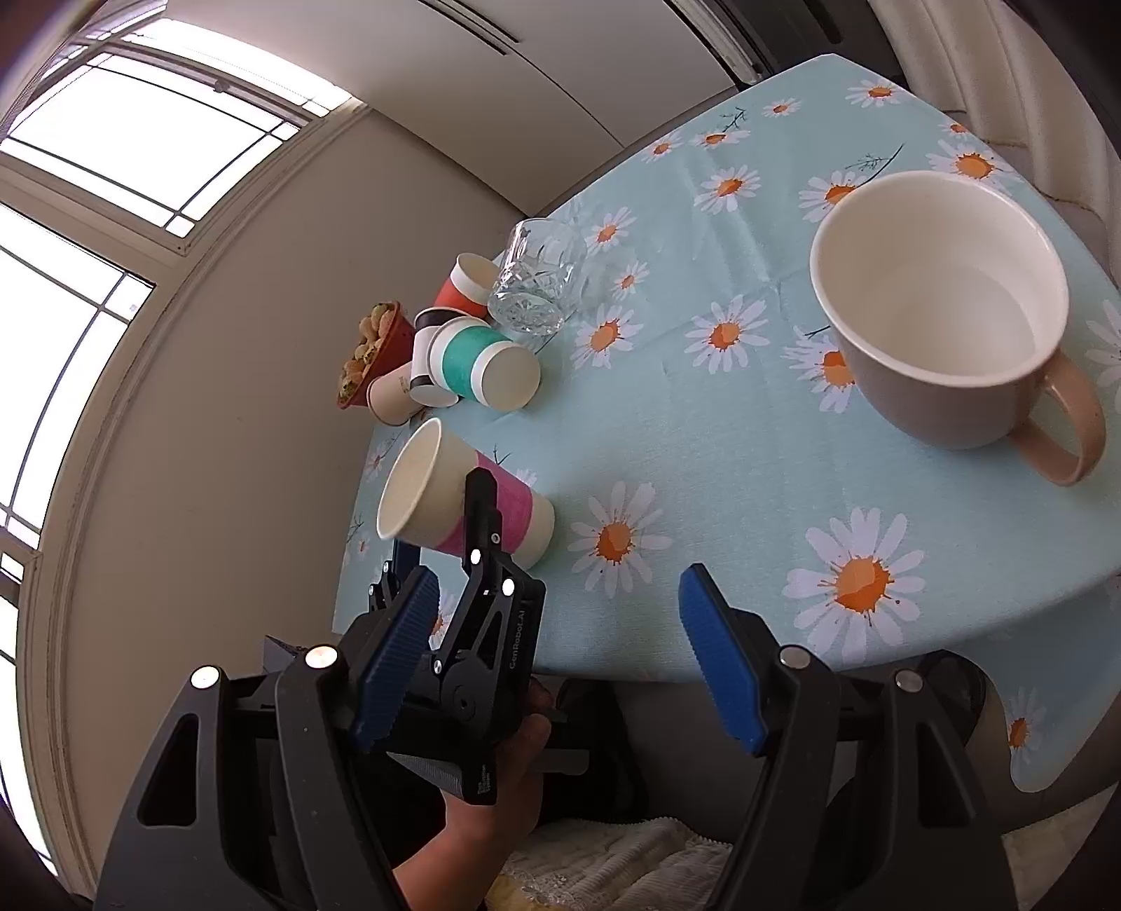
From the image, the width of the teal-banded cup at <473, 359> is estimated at 6cm.
